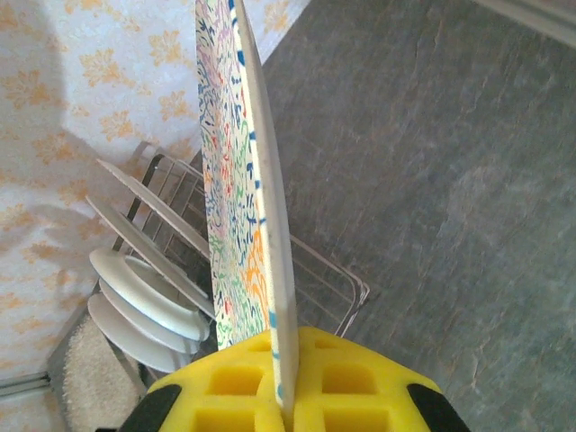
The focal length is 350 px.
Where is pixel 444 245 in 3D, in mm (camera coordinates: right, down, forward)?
(182, 38, 418)

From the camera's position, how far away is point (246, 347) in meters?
0.078

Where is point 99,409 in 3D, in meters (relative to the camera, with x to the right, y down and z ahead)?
(-0.381, 0.390, 0.690)

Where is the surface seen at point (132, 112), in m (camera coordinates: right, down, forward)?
(-0.249, -0.158, 0.549)

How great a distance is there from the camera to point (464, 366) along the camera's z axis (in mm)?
387

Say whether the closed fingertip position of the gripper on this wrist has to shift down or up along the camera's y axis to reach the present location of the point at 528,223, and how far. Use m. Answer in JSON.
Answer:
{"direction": "up", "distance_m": 0.024}

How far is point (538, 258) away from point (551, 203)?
2.35 inches

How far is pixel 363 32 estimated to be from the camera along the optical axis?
523 mm

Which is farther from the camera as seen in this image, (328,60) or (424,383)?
(328,60)

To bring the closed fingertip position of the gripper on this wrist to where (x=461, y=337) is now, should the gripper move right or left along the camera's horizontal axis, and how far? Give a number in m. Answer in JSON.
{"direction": "right", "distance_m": 0.191}

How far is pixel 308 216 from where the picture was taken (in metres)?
0.523

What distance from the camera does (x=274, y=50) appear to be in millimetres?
611

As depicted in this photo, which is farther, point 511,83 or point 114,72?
point 114,72

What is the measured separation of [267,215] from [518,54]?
0.476m

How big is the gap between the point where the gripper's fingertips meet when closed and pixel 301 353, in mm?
19

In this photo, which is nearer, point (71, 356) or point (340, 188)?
point (340, 188)

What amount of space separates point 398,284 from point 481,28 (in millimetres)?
336

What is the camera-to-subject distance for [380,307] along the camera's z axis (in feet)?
1.465

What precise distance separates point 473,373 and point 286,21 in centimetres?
58.1

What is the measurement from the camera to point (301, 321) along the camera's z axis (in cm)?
50.1

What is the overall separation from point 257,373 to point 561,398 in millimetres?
410

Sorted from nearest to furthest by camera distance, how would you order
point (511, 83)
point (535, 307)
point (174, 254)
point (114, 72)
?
1. point (535, 307)
2. point (511, 83)
3. point (114, 72)
4. point (174, 254)

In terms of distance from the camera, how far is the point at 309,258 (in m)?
0.511

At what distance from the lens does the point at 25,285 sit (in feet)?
2.169

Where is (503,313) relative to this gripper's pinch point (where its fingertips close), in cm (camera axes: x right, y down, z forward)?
(22.8, 7.3, 28.3)

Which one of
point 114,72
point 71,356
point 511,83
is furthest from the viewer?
point 71,356

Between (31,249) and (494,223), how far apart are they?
72.5cm
